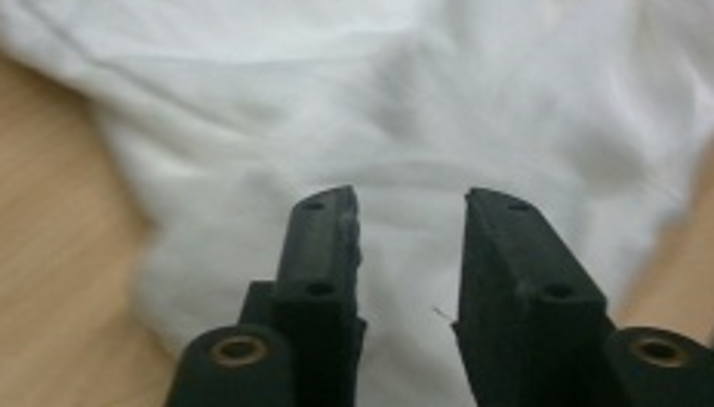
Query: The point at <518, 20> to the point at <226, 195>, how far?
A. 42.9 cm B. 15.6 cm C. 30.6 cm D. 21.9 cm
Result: B.
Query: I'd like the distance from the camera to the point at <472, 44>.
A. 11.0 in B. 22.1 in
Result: A.
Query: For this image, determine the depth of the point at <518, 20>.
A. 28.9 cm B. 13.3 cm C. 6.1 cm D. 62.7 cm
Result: A.
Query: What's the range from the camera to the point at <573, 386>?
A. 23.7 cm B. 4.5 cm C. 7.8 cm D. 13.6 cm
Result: C.
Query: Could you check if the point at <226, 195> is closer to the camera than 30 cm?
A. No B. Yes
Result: B.
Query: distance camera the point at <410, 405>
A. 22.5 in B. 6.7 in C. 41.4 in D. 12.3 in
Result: B.
